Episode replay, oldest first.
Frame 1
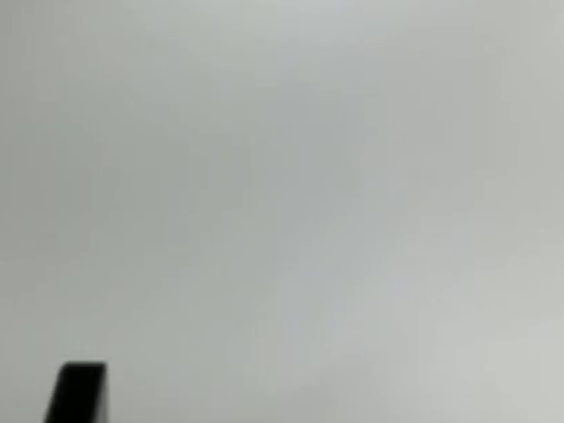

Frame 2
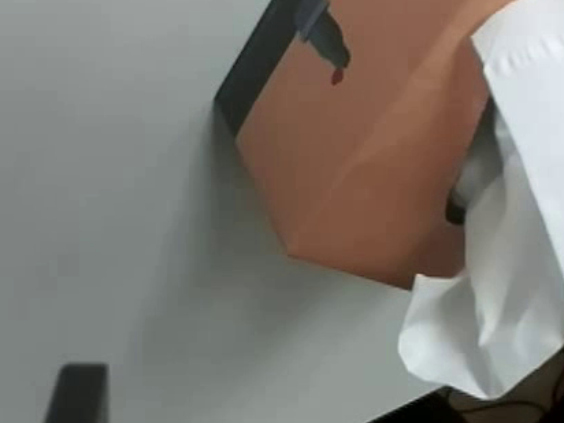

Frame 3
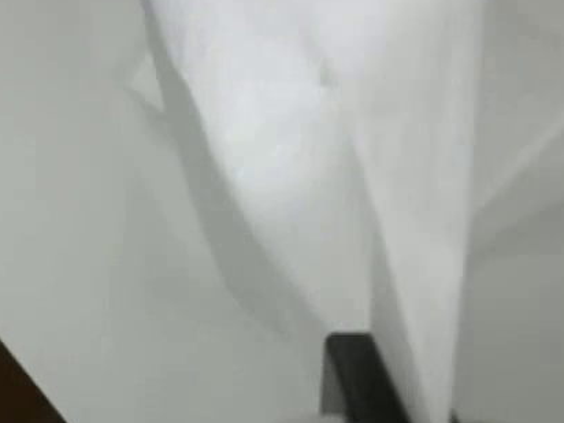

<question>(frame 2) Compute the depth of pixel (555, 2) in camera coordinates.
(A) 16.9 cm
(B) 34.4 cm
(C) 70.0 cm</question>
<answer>(B)</answer>
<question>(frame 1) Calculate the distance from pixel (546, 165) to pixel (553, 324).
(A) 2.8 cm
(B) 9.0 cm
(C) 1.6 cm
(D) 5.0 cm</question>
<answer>(B)</answer>
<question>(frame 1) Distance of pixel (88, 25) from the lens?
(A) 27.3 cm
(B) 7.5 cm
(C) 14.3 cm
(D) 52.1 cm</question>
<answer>(D)</answer>
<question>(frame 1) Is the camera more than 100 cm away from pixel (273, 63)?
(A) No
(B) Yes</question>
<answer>(A)</answer>
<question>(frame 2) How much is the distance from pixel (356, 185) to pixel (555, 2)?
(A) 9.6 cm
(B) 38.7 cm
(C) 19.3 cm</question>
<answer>(A)</answer>
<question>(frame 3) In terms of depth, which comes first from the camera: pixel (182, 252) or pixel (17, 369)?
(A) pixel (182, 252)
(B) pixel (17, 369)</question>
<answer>(A)</answer>
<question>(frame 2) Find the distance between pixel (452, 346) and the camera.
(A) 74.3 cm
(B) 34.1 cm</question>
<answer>(B)</answer>
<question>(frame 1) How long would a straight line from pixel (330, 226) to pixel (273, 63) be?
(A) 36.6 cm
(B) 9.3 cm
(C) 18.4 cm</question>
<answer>(B)</answer>
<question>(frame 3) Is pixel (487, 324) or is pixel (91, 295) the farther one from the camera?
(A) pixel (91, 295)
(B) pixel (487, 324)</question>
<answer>(A)</answer>
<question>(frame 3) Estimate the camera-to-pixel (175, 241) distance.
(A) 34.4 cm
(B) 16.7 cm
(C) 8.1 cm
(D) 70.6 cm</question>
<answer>(A)</answer>
